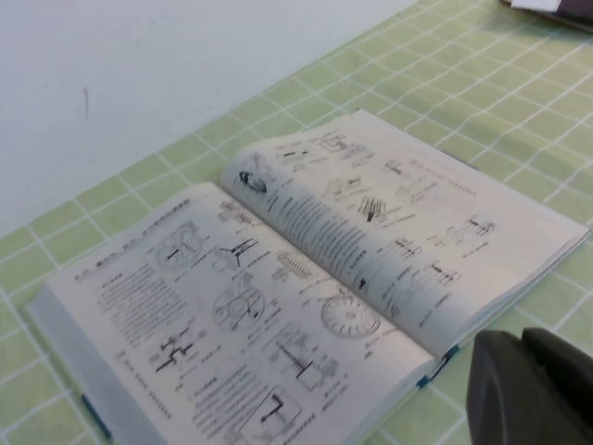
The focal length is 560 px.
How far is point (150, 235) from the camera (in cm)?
49.3
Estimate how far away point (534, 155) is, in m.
0.550
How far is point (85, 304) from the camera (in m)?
0.444
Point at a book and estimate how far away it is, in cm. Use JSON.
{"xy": [299, 291], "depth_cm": 41.9}
